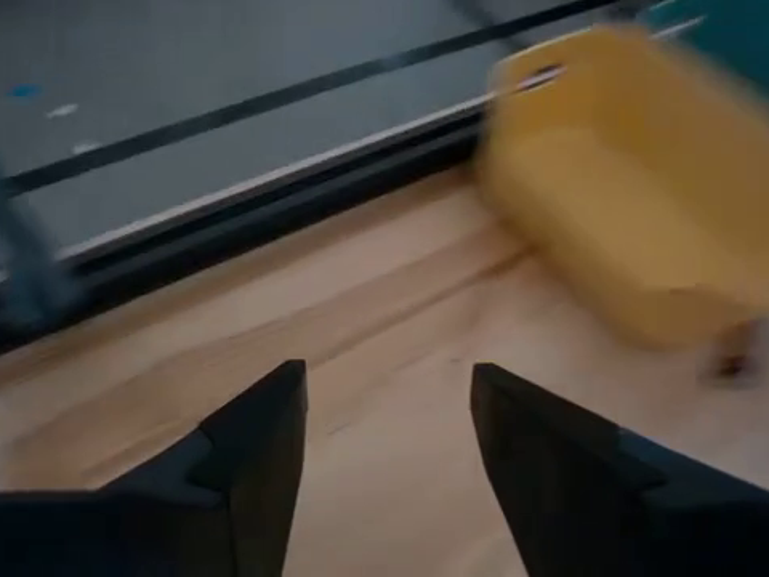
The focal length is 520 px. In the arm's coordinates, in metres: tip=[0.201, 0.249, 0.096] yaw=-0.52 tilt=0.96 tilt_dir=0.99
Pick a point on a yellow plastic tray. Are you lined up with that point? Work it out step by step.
Yellow plastic tray: pixel (676, 197)
Going straight down, the gripper lands at: (345, 501)
Gap right in the picture ≈ 0.178 m
Gap up in the picture ≈ 0.155 m
Picture right, in the arm's axes = (cos(yaw), sin(yaw)) = (cos(-0.52), sin(-0.52)) = (0.868, -0.497)
Picture up, in the arm's axes = (-sin(yaw), cos(yaw)) = (0.497, 0.868)
Move = gap right * picture right + gap up * picture up = 0.178 * (0.868, -0.497) + 0.155 * (0.497, 0.868) = (0.232, 0.046) m
Goal = tip + move = (0.201, 0.249) + (0.232, 0.046) = (0.433, 0.295) m
Length of the move = sqrt(0.232^2 + 0.046^2) = 0.237 m
Lined up (within 0.02 m)? 0.237 >= 0.02, so no
